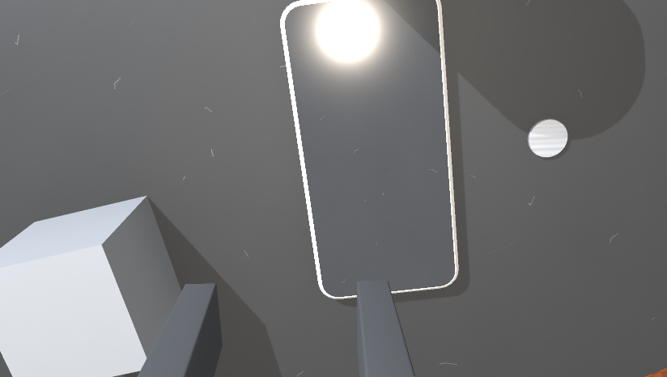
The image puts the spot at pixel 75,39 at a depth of 266 mm.
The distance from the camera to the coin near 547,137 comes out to 276 mm.
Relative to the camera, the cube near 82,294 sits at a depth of 241 mm.
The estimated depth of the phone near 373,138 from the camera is 271 mm.
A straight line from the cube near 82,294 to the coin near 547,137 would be 213 mm long.
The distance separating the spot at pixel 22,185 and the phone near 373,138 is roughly 170 mm.
